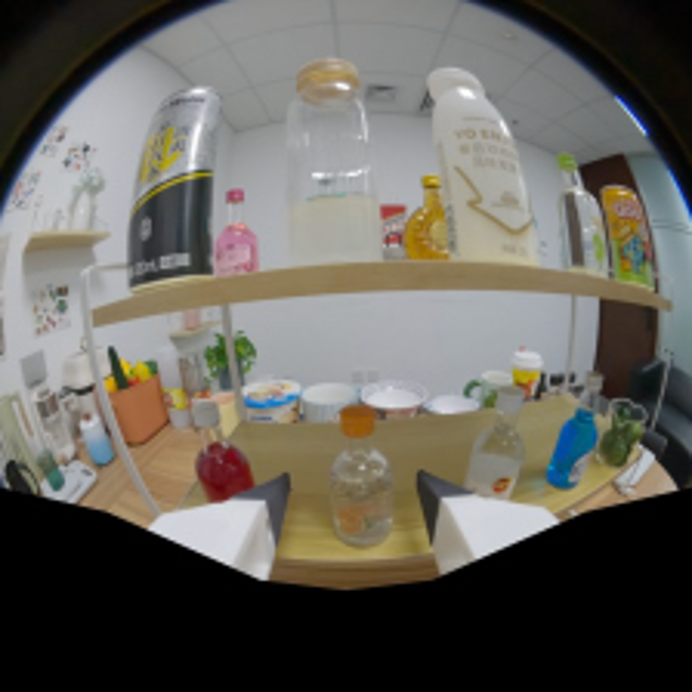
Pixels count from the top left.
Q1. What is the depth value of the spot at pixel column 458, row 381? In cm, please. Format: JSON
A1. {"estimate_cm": 204.7}

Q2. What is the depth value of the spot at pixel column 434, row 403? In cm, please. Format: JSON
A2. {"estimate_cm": 60.7}

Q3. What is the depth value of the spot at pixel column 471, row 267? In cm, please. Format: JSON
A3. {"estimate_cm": 9.3}

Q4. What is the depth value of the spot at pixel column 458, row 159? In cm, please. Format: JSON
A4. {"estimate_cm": 10.5}

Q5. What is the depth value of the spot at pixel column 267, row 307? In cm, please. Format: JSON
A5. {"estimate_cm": 195.5}

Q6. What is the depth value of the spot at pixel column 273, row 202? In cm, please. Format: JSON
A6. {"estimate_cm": 177.2}

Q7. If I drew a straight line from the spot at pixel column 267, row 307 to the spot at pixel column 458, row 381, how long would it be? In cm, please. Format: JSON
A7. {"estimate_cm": 161.4}

